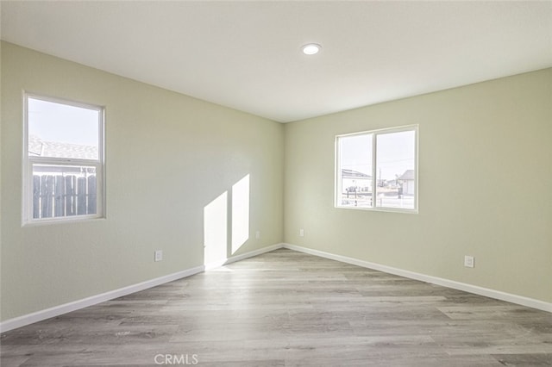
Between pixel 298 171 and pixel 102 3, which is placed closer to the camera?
pixel 102 3

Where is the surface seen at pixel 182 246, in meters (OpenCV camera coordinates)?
(-1.29, 0.87, 3.34)

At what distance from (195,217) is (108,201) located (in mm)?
1106

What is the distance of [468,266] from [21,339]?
4.50 m

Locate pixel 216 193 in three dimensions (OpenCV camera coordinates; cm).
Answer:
(-93, 15, 377)

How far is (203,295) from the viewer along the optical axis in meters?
2.78

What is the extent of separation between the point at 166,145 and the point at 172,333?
2.16 meters

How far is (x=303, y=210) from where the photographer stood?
4664mm

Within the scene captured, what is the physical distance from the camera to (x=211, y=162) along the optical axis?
3691 millimetres

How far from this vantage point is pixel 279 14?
1.71m

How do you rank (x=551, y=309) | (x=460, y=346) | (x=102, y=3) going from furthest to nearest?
(x=551, y=309), (x=460, y=346), (x=102, y=3)

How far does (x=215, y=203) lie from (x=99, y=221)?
4.93 ft

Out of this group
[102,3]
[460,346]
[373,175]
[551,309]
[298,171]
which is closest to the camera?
[102,3]

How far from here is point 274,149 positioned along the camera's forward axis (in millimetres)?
4785

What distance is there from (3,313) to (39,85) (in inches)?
79.0

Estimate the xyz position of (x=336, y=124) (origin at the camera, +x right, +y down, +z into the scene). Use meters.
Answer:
(1.05, -1.02, 4.17)

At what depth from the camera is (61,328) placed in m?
2.14

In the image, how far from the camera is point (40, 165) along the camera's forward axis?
2291 mm

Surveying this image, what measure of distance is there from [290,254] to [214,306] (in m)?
2.14

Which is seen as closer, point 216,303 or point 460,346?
point 460,346

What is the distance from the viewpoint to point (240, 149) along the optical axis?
4.13 metres

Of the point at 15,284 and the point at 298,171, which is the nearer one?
the point at 15,284

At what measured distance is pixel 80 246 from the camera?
2.46 m
